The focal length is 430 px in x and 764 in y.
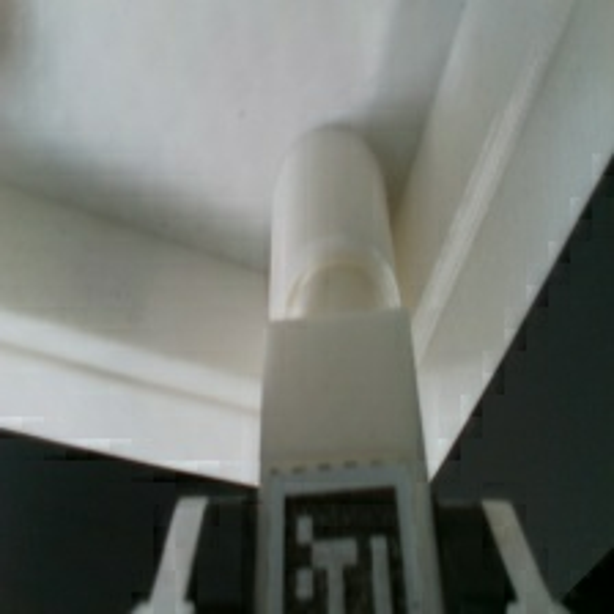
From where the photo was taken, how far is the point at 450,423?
0.430ft

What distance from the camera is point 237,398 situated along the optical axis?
0.405 ft

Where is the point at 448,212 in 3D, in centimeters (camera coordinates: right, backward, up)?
(3.2, -10.3, 1.2)

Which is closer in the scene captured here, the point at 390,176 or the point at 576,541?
the point at 390,176

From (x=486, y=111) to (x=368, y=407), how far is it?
4.7 cm

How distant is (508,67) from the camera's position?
8.7 cm

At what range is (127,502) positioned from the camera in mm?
192

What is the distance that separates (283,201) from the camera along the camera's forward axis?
11.7cm

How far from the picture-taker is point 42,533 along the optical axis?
20.1 cm

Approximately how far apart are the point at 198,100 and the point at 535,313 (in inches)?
4.71

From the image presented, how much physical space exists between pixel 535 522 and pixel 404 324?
0.175 meters

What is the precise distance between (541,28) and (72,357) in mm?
117

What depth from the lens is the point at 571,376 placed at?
16.8cm

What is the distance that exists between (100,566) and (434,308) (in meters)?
0.187

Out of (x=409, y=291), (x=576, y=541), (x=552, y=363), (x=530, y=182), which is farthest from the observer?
(x=576, y=541)

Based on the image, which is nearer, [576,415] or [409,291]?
[409,291]

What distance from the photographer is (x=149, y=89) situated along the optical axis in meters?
0.111

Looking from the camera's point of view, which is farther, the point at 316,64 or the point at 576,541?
the point at 576,541

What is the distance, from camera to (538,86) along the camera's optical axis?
85mm

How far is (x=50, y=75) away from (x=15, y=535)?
15.0 centimetres

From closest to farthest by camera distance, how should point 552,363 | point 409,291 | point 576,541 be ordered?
point 409,291 < point 552,363 < point 576,541

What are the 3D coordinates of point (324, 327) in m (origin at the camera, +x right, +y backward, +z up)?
(0.003, -0.081, -0.003)

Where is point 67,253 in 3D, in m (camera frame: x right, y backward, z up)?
(-0.067, -0.118, 0.007)
